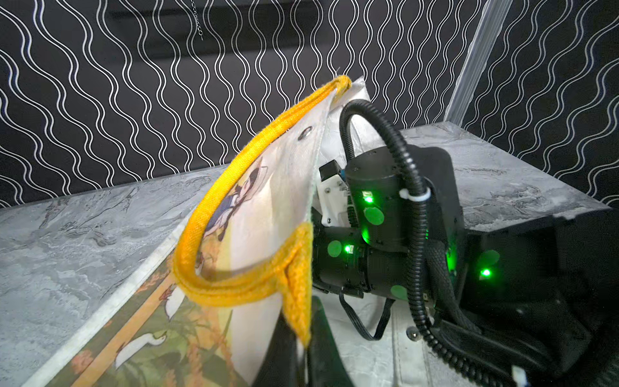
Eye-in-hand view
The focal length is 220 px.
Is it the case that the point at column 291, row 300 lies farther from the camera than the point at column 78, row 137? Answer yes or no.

no

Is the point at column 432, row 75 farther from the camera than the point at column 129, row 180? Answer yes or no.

yes

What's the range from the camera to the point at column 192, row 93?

approx. 440 millimetres

